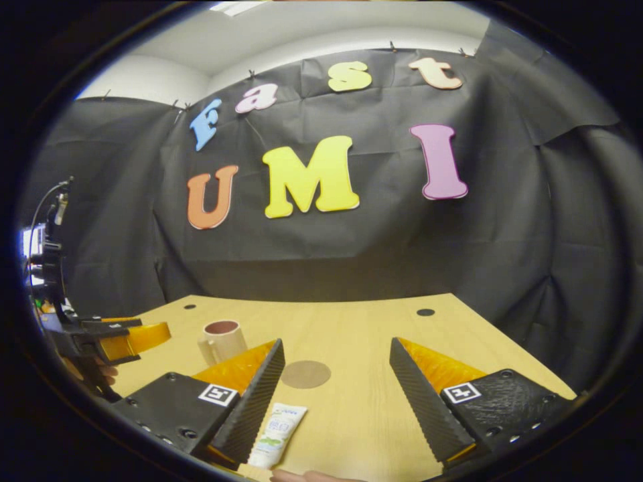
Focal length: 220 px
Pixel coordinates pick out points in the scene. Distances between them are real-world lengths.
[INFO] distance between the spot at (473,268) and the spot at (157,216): 147.4 cm
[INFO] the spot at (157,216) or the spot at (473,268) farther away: the spot at (157,216)
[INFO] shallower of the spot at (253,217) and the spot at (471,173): the spot at (471,173)
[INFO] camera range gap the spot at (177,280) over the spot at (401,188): 28.1 cm
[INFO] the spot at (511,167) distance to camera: 48.0 cm
